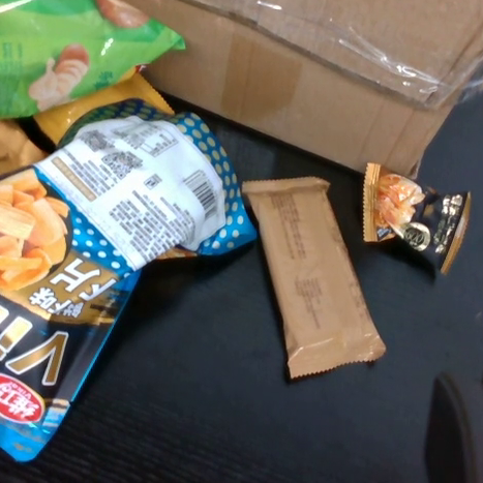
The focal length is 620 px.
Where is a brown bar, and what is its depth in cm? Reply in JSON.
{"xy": [312, 276], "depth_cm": 41.2}
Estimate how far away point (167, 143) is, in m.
0.40
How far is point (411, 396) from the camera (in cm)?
39.3
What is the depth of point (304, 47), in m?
0.39
